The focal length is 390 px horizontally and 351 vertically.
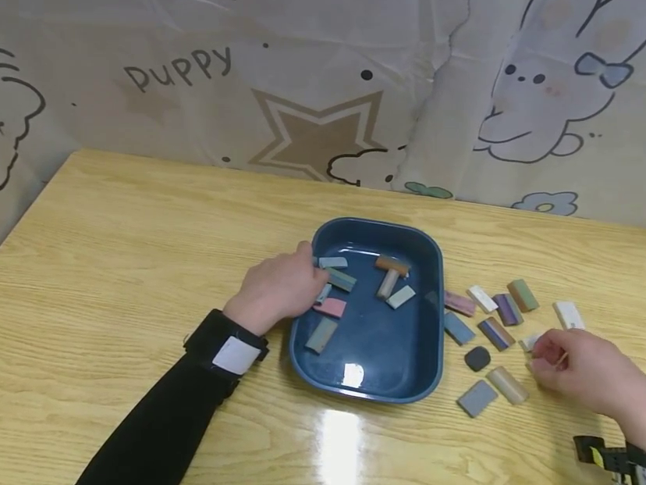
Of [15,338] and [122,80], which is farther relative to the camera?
[122,80]

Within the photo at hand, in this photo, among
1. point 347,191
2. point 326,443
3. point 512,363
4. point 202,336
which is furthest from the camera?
point 347,191

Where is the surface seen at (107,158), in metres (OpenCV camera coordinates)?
(-0.364, -0.158, 0.639)

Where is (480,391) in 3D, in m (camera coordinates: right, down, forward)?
(0.184, 0.195, 0.464)

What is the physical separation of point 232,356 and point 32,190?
467mm

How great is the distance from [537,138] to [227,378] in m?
0.498

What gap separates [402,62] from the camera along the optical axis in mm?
433

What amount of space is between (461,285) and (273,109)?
36.9 cm

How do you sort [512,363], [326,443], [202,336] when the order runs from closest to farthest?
[202,336] < [326,443] < [512,363]

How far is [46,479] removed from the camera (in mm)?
371

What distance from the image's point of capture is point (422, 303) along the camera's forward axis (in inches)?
20.38

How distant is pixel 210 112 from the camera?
534 millimetres

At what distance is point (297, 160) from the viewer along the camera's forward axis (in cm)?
59.7

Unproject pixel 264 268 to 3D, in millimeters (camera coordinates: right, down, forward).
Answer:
(-67, 33, 441)

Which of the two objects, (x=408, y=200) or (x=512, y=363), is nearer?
(x=512, y=363)

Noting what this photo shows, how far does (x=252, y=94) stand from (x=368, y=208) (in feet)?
0.826

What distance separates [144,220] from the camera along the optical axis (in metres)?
0.572

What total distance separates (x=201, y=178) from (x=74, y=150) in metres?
0.219

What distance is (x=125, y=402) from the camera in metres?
0.419

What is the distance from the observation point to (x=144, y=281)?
50.6cm

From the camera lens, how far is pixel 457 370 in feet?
1.579

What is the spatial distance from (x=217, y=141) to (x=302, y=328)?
0.340 metres

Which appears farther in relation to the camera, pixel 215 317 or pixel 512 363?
pixel 512 363
